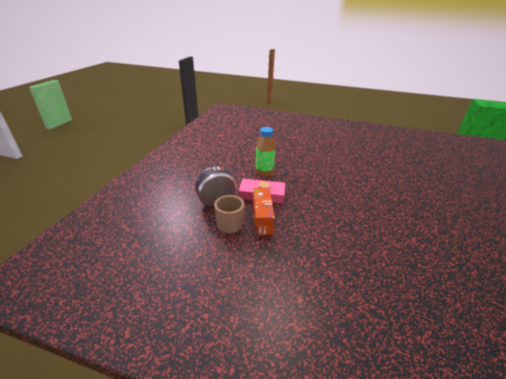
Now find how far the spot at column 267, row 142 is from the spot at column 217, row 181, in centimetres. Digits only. 17.8
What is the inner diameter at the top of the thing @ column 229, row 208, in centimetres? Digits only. 4.9
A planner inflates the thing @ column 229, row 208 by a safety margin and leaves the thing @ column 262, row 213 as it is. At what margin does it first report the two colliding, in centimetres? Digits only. 2.2
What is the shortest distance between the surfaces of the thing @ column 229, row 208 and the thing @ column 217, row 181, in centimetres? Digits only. 3.1
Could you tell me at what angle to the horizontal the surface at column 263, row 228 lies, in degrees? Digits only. 90
